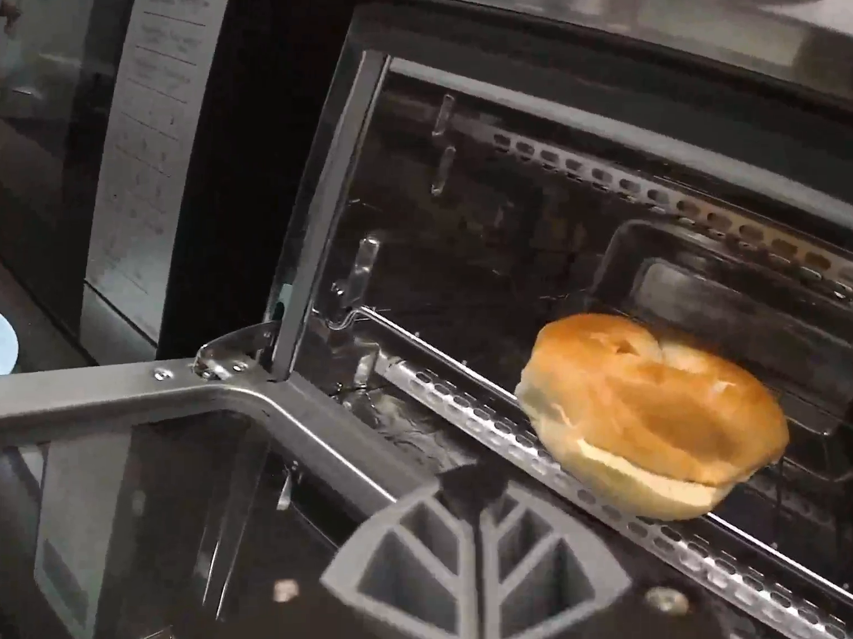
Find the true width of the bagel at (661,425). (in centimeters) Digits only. 7.9
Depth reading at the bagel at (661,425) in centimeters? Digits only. 15.7
